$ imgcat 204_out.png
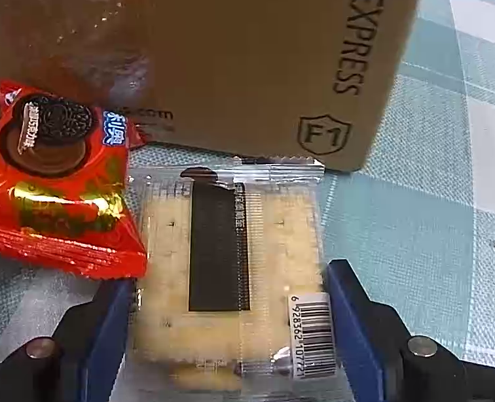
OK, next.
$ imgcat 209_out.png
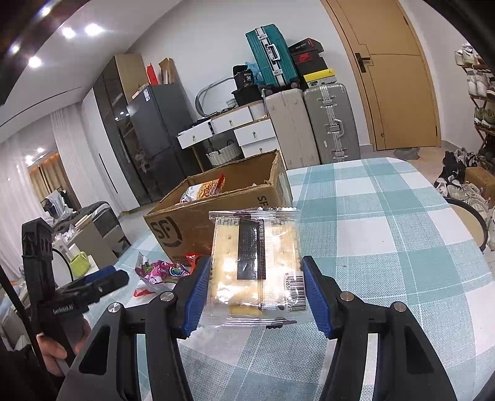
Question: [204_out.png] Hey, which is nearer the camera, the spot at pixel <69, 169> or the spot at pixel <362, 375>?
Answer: the spot at pixel <362, 375>

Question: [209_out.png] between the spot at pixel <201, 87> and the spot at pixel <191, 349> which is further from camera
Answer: the spot at pixel <201, 87>

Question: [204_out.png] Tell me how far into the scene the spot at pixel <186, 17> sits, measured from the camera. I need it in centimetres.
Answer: 10.5 centimeters

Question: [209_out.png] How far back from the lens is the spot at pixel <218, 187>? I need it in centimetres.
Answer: 31.7 centimeters

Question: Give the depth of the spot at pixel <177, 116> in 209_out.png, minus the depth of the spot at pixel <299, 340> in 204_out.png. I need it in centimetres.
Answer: 176.7 centimeters

